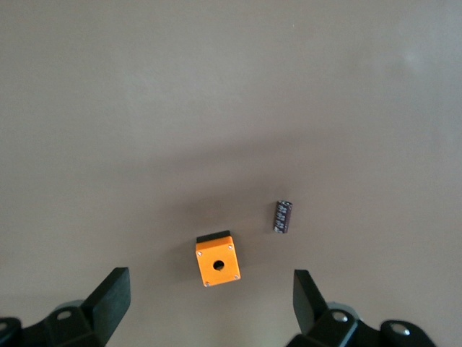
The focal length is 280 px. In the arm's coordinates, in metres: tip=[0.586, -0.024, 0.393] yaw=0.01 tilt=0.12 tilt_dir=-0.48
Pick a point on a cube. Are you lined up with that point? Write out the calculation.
Cube: at (216, 262)
Going straight down, the gripper lands at: (203, 170)
Error right in the image ≈ 0.021 m
Error up in the image ≈ -0.178 m
Image right, in the arm's axes = (cos(yaw), sin(yaw)) = (cos(0.01), sin(0.01)) = (1.000, 0.010)
Image up, in the arm's axes = (-sin(yaw), cos(yaw)) = (-0.010, 1.000)
Move = error right × image right + error up × image up = 0.021 × (1.000, 0.010) + (-0.178) × (-0.010, 1.000) = (0.023, -0.178) m
Target = tip + move = (0.586, -0.024) + (0.023, -0.178) = (0.609, -0.202) m
Length of the move = √(0.023² + (-0.178)²) = 0.179 m
Lined up (within 0.02 m)? 0.179 ≥ 0.02, so no
